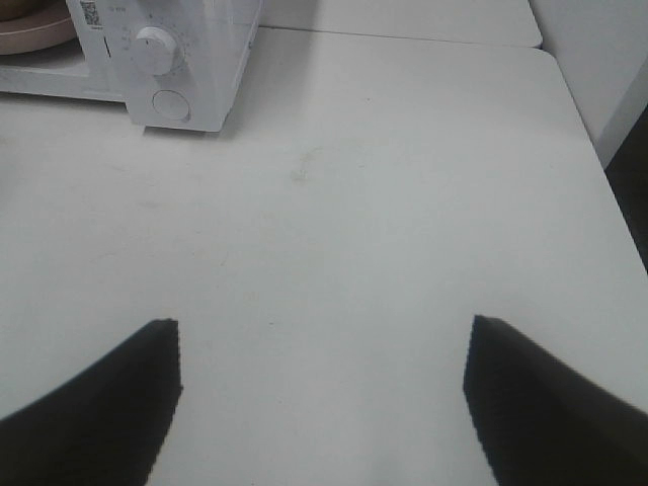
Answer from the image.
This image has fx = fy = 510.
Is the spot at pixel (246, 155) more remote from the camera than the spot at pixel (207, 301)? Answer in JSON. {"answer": true}
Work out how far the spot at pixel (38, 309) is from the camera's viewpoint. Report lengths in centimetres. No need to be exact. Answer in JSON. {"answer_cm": 40}
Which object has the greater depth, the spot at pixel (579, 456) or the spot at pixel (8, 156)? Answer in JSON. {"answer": "spot at pixel (8, 156)"}
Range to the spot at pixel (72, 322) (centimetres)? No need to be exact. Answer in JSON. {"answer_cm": 39}
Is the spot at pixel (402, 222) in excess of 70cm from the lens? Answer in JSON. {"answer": false}
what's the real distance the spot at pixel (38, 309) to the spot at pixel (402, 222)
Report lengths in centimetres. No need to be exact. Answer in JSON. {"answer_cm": 31}
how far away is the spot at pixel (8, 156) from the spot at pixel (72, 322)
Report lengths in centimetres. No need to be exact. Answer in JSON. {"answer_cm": 22}
